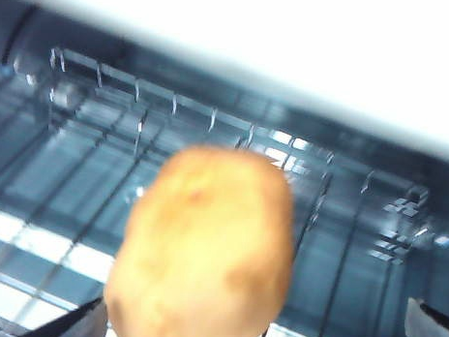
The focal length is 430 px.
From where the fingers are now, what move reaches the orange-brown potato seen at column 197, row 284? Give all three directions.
left by 0.020 meters / up by 0.010 meters / back by 0.002 meters
